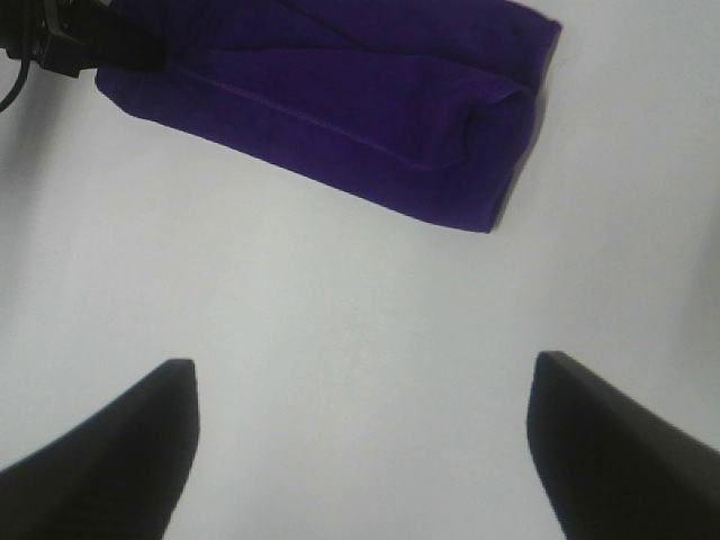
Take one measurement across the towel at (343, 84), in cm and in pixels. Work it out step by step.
True size ~ 26.1 cm
Edges: (169, 48), (538, 126)
Size in the image = sqrt((538 - 169)**2 + (126 - 48)**2) = 377 px
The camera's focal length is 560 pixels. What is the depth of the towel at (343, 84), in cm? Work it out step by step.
Distance from the camera = focal length * true size / size in the image = 560 * 26.1 / 377 = 38.8 cm
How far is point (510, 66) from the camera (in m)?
0.335
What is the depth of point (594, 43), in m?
0.341
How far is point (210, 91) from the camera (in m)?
0.396
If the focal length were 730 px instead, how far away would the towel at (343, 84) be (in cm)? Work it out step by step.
Distance from the camera = focal length * true size / size in the image = 730 * 26.1 / 377 = 50.5 cm
